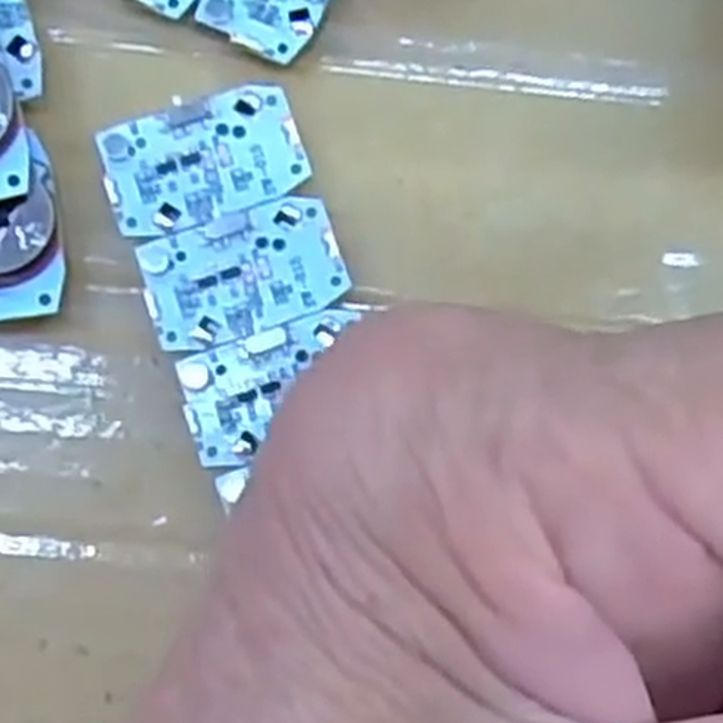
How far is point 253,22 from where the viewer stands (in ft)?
0.577

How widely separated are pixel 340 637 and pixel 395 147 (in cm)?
10.4

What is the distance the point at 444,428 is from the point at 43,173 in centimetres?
10.3

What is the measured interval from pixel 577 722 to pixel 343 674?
0.071ft

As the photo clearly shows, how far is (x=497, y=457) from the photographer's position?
0.090 m

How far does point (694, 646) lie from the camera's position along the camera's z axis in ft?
0.390

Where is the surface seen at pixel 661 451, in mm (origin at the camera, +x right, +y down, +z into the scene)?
(25, 7, 92)

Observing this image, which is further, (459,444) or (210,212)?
(210,212)

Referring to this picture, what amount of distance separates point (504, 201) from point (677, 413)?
0.089 m

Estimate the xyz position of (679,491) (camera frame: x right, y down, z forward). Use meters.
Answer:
(0.026, 0.011, 0.092)

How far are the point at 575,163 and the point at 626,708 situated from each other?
102 mm

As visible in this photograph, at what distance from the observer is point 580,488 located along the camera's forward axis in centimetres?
9.1

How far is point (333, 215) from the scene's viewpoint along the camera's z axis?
0.567 ft

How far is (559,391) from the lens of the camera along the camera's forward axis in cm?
9.4

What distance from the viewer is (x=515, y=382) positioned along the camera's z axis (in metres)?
0.094

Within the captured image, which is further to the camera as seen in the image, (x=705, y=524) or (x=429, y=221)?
(x=429, y=221)

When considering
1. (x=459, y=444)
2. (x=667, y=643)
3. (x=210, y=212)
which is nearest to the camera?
(x=459, y=444)

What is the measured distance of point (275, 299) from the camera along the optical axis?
6.71 inches

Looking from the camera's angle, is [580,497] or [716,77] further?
[716,77]

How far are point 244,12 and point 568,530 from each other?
0.114 m

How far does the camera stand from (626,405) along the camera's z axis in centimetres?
9.4

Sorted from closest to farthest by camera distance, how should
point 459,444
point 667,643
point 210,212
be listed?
point 459,444 < point 667,643 < point 210,212

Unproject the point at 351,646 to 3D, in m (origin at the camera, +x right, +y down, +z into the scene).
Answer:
(-0.001, 0.023, 0.089)
